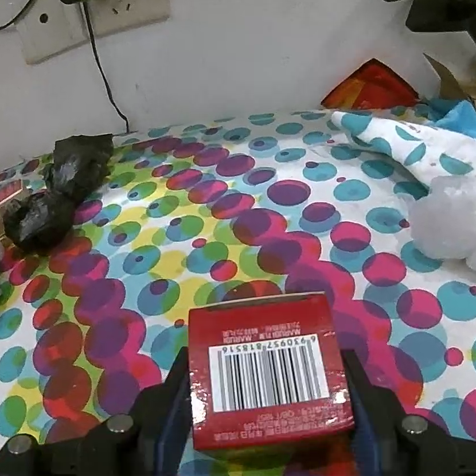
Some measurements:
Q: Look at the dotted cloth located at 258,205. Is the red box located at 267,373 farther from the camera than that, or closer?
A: Closer
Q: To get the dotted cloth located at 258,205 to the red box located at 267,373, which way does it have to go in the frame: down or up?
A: Down
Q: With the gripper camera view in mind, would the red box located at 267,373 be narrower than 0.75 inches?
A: No
